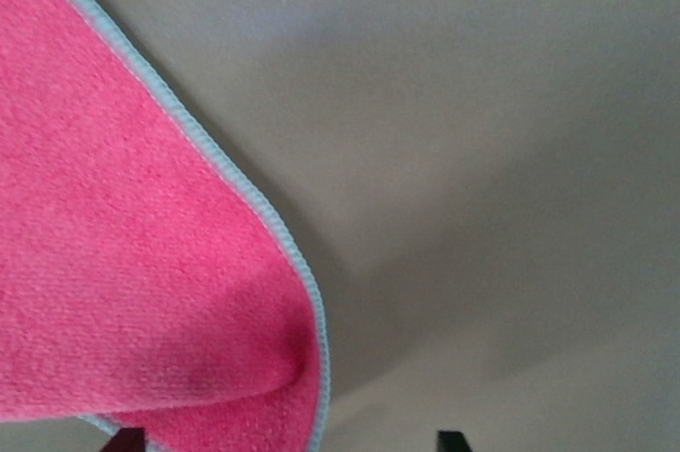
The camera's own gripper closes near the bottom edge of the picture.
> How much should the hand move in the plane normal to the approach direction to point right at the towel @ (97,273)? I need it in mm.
left by 63 mm and up by 54 mm
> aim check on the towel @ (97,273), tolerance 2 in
nope
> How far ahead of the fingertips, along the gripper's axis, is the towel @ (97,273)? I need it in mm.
6 mm
